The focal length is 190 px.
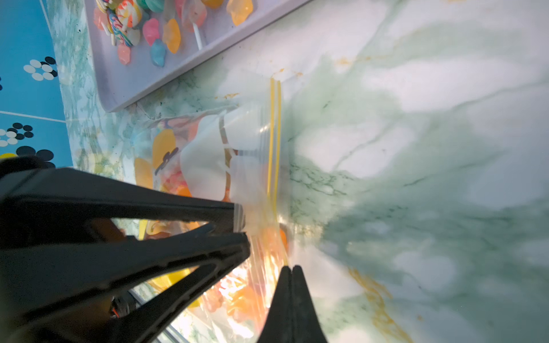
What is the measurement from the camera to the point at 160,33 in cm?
17.5

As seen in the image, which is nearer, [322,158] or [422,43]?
[422,43]

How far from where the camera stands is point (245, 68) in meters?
0.127

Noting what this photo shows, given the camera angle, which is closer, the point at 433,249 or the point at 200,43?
the point at 433,249

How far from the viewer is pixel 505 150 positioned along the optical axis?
0.067 metres

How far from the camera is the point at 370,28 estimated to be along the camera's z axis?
8.6 cm

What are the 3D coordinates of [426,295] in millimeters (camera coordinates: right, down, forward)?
(61, 52, 83)

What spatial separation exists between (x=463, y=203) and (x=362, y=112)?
5.2 cm

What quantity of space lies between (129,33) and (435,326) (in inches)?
12.52

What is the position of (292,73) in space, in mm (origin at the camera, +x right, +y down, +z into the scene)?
(4, -50, 109)

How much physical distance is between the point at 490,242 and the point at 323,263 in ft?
0.231

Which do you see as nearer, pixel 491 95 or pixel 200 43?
pixel 491 95

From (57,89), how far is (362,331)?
2.617 feet

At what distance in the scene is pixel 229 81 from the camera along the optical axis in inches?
5.38

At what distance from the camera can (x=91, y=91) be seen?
321 mm

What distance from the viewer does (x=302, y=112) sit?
0.354ft

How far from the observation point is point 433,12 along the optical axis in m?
0.074
